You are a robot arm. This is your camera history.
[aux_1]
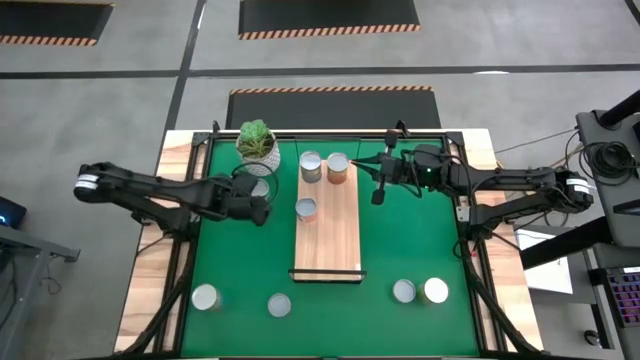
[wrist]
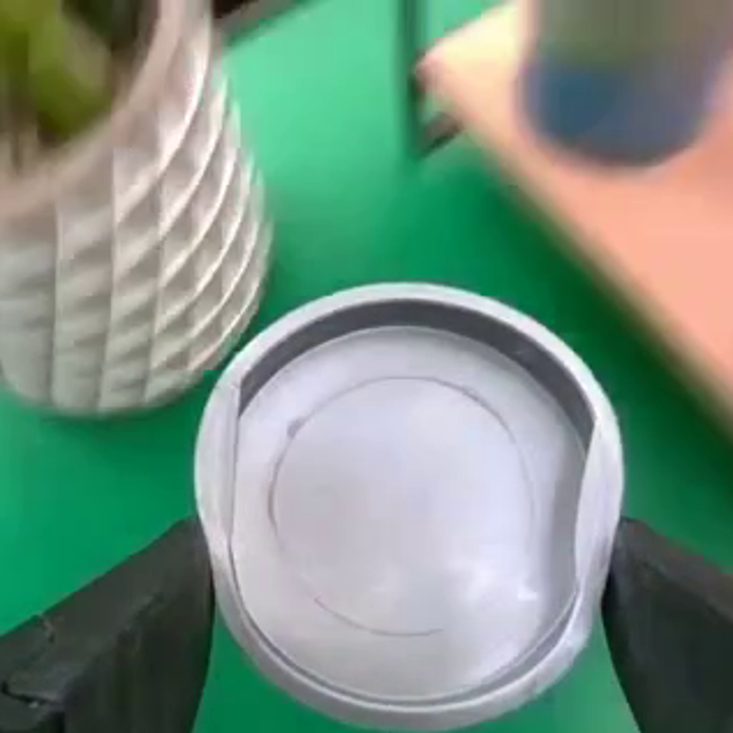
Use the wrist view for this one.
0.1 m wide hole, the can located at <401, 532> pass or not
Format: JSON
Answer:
{"result": true}
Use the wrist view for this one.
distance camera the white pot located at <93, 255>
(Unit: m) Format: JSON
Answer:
{"result_m": 0.204}
